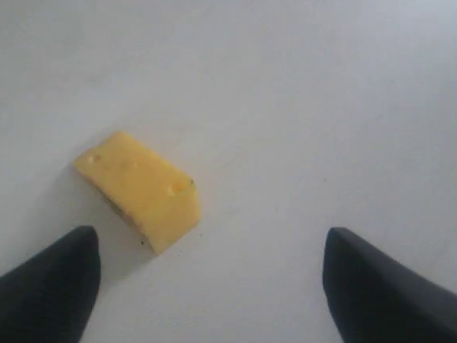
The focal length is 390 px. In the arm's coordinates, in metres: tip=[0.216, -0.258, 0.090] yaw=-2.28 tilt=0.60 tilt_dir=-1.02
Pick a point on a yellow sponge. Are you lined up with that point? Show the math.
Yellow sponge: at (140, 191)
Spot straight below the gripper: (186, 265)
Offset right in the picture ≈ -0.027 m
Offset up in the picture ≈ 0.035 m
Picture right, in the arm's axes = (cos(yaw), sin(yaw)) = (cos(-2.28), sin(-2.28)) = (-0.651, -0.759)
Picture up, in the arm's axes = (-sin(yaw), cos(yaw)) = (0.759, -0.651)
Move = offset right * picture right + offset up * picture up = -0.027 * (-0.651, -0.759) + 0.035 * (0.759, -0.651) = (0.044, -0.002) m
Goal = tip + move = (0.216, -0.258) + (0.044, -0.002) = (0.260, -0.260) m
Length of the move = sqrt(0.044^2 + (-0.002)^2) = 0.044 m
Lined up (within 0.02 m)? 0.044 >= 0.02, so no
